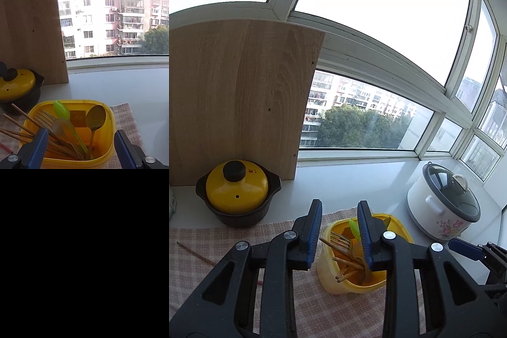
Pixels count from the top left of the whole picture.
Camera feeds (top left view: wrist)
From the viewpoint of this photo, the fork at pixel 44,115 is 24.7 cm away.
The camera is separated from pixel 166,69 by 57.4 cm.
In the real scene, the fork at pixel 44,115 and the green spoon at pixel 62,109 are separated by 3.5 cm, point to point.
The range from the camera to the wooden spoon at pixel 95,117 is 24.5 cm.
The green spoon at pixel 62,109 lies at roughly 24.6 cm from the camera.
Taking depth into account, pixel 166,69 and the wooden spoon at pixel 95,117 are 49.9 cm apart.
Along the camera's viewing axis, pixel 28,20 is 39.9 cm out.
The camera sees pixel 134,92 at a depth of 46.9 cm.
